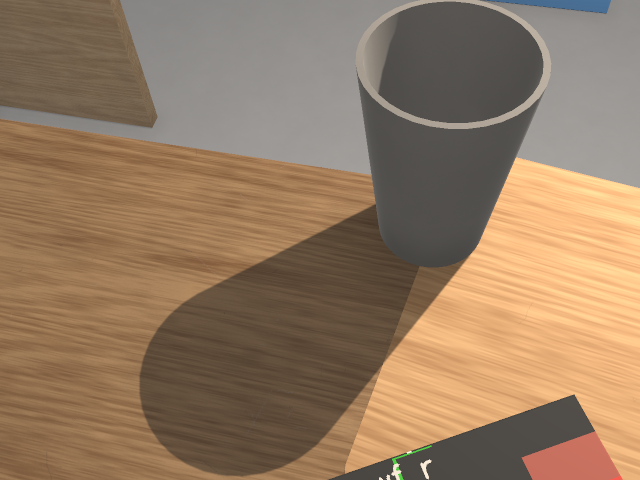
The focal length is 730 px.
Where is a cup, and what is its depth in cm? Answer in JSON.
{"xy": [446, 83], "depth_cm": 34.8}
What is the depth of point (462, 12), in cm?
31.8
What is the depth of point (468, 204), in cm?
32.2
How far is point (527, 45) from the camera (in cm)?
30.5
